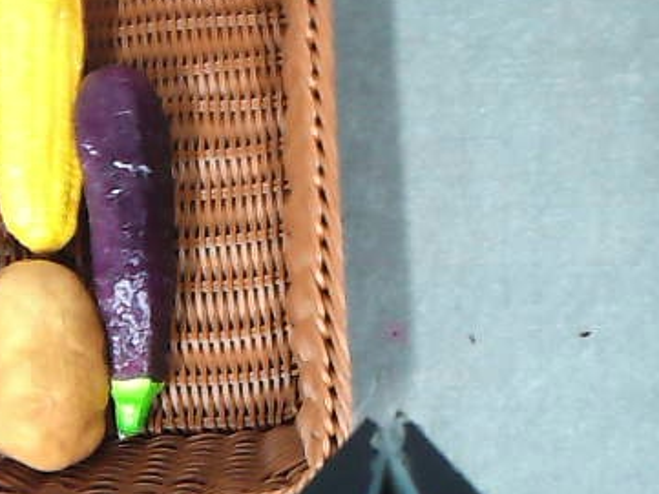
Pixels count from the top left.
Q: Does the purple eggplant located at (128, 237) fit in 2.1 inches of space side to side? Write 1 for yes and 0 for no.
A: 1
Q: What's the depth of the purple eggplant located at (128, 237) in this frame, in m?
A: Around 0.366 metres
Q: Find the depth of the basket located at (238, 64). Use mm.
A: Around 410 millimetres
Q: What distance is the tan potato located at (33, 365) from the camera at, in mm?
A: Around 343 millimetres
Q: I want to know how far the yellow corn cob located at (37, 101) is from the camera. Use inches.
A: Around 14.7 inches
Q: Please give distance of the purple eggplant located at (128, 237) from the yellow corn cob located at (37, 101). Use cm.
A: Around 7.6 centimetres
